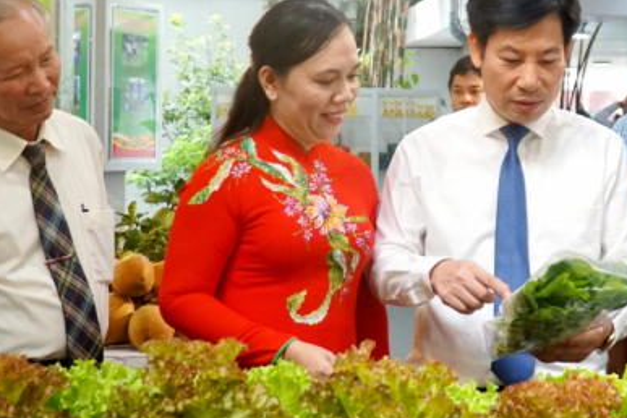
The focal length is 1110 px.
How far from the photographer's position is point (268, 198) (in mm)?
2058

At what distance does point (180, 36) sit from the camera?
15821 mm

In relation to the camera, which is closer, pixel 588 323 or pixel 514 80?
pixel 588 323

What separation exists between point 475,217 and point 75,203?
814mm

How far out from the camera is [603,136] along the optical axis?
209cm

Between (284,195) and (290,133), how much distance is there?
0.45 feet

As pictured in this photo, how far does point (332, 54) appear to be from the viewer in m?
2.06

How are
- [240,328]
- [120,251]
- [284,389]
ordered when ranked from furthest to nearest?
[120,251], [240,328], [284,389]

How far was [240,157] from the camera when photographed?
2.10 m

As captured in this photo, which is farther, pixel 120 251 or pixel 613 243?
pixel 120 251

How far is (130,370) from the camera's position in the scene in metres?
1.73

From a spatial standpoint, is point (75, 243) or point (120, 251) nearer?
point (75, 243)

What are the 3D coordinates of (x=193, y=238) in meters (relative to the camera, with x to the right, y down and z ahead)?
(-0.22, 0.06, 2.06)

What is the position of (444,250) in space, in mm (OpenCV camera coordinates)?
(247, 78, 2082)

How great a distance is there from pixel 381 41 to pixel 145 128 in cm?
591

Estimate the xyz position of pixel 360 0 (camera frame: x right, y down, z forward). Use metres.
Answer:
(0.24, -1.04, 5.59)

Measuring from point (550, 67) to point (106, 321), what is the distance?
3.39 feet

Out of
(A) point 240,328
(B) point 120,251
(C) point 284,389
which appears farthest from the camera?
(B) point 120,251

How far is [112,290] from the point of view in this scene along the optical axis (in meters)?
4.16

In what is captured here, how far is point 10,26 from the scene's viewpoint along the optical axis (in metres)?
2.12

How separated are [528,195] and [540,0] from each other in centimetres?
36

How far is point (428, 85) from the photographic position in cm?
1659

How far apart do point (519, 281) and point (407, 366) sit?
59cm
